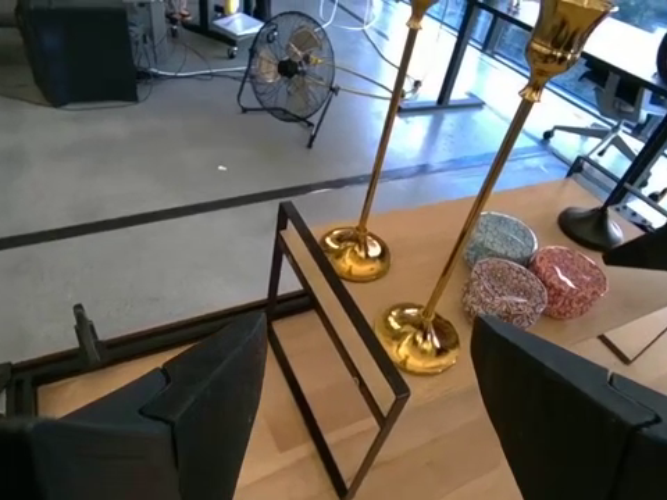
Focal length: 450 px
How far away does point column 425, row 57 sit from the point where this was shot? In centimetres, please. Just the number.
343.9

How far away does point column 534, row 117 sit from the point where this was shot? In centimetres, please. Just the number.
316.0

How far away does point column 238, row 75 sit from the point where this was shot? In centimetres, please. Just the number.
293.7

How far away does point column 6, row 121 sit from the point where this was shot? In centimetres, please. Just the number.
218.2

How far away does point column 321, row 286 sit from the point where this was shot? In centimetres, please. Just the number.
36.0

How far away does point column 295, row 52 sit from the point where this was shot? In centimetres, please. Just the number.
235.6

